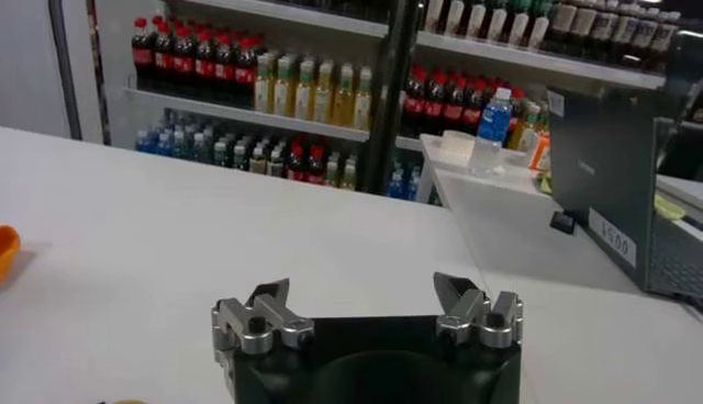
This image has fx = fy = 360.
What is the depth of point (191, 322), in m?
0.332
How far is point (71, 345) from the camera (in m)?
0.291
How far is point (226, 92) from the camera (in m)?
1.300
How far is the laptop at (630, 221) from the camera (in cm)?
53.9
